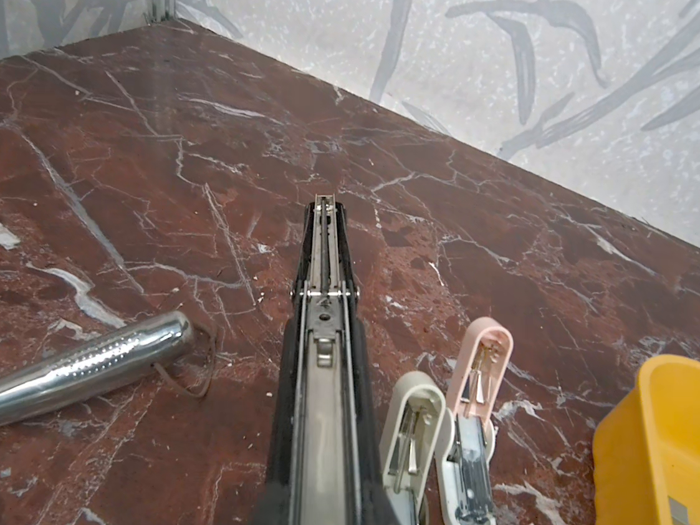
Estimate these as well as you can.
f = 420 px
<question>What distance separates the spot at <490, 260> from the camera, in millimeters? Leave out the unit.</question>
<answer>419</answer>
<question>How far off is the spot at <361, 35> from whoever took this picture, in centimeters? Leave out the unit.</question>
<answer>61.6</answer>
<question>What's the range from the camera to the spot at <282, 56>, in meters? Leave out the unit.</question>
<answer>0.673</answer>
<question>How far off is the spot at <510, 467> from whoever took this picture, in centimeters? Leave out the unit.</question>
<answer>26.9</answer>
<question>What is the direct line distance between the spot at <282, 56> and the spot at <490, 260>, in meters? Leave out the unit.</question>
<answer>0.470</answer>
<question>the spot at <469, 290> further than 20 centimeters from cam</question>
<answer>Yes.</answer>
